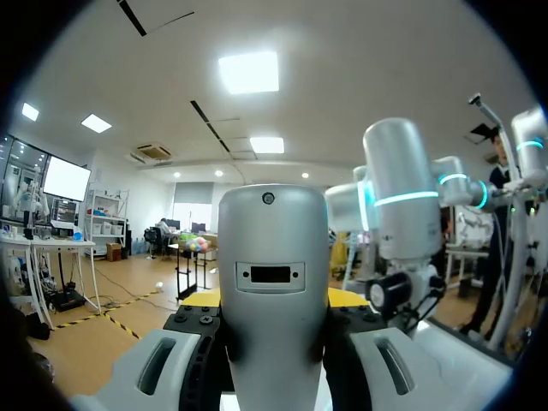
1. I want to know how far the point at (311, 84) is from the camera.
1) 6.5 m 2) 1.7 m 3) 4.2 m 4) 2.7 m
2) 1.7 m
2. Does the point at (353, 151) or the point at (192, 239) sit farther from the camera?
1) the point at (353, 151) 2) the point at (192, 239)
1) the point at (353, 151)
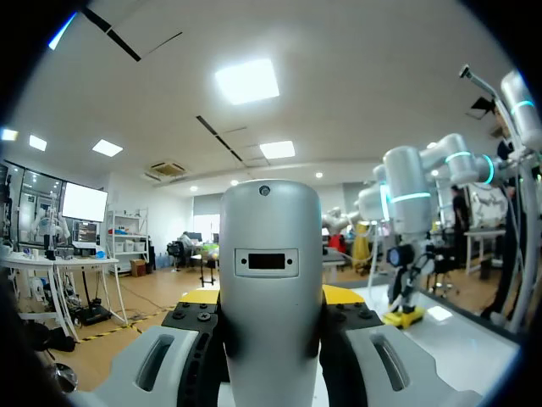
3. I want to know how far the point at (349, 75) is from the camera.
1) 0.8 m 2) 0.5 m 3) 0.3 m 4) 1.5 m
4) 1.5 m
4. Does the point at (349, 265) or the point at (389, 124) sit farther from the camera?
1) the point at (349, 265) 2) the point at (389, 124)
1) the point at (349, 265)
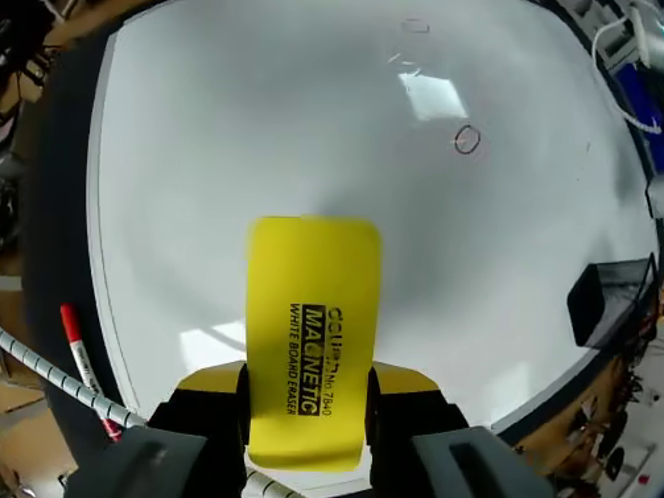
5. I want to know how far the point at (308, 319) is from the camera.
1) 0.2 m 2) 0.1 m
2) 0.1 m
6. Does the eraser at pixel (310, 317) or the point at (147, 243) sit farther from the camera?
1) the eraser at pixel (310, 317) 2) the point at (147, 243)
2) the point at (147, 243)
